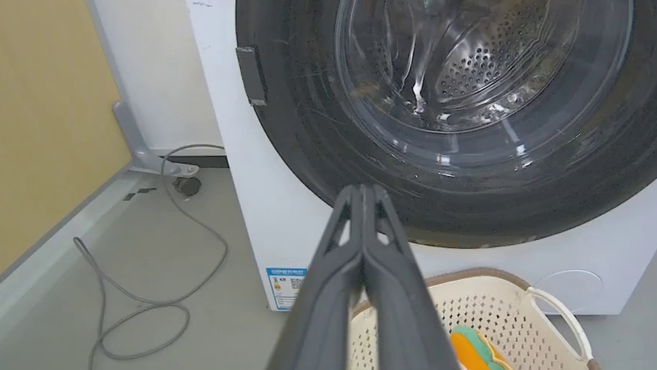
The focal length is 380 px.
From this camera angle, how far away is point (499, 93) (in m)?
0.44

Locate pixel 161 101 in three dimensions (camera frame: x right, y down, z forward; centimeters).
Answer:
(-47.5, -23.7, 110.4)

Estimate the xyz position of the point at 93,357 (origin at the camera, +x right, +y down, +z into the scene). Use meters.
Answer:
(-0.419, 0.308, 0.705)

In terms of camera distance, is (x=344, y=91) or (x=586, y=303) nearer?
(x=344, y=91)

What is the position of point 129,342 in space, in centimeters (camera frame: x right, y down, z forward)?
(-36.3, 28.8, 72.3)

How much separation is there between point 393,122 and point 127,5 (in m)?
0.84

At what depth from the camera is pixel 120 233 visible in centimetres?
100.1

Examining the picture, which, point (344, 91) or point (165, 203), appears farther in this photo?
point (165, 203)

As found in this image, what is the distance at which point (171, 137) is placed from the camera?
1.17 metres

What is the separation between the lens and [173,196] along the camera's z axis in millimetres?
1115

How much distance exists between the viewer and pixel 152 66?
3.426 feet

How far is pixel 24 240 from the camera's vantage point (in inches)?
33.06

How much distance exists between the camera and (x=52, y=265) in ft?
2.98

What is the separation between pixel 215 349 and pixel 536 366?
1.731 feet

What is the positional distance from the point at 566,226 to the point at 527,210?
0.05m

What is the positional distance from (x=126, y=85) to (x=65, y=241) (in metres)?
0.44

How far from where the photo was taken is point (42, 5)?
2.736 feet

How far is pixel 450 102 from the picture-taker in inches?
18.11

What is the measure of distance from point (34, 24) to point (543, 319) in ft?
3.65

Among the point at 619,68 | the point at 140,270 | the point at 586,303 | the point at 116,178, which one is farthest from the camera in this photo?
the point at 116,178

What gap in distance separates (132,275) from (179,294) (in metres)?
0.14

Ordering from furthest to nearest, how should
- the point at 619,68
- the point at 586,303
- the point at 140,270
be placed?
the point at 140,270
the point at 586,303
the point at 619,68

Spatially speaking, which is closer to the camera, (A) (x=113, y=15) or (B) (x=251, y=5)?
(B) (x=251, y=5)
